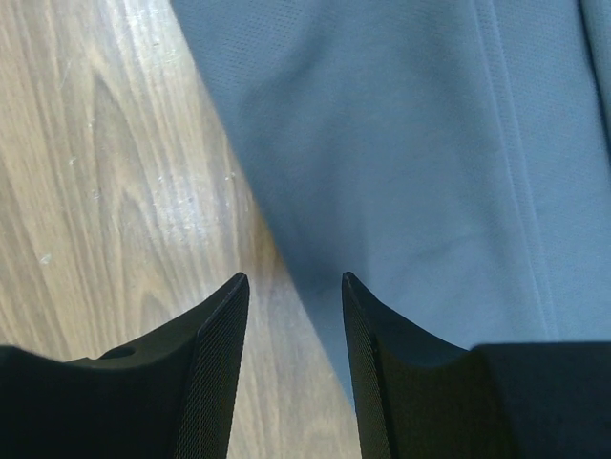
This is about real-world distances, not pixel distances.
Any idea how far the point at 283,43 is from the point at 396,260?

9.8 cm.

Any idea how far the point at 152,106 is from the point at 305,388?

14.4 cm.

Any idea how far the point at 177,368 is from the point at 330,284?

10.2 cm.

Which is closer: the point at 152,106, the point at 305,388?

The point at 152,106.

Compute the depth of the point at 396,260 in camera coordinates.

16.3 cm.

